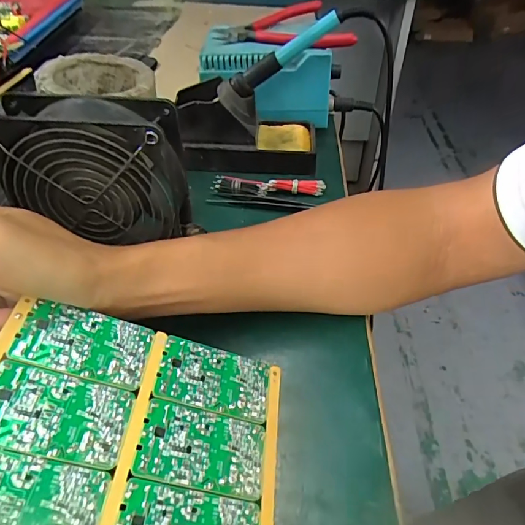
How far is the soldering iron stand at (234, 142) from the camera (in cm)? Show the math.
Edges: (179, 126), (315, 132)
Physical span ≈ 13.7 cm
Span in pixels = √((315 - 179)² + (132 - 126)²) = 136 px
Focal length ≈ 420 px
Distance from the camera = focal length × physical span / span in pixels = 420 × 13.7 / 136 = 42.3 cm
